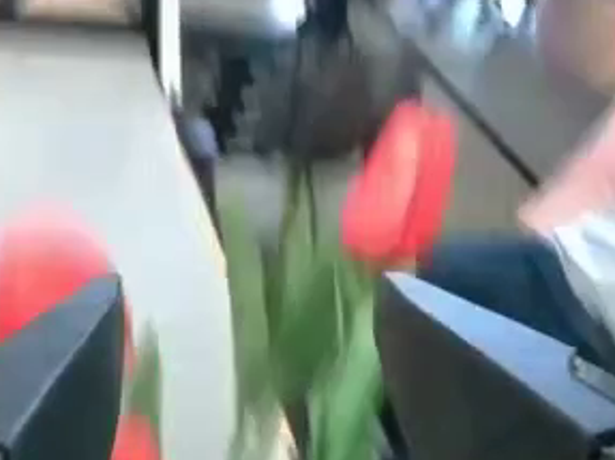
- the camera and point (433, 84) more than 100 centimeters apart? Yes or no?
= yes
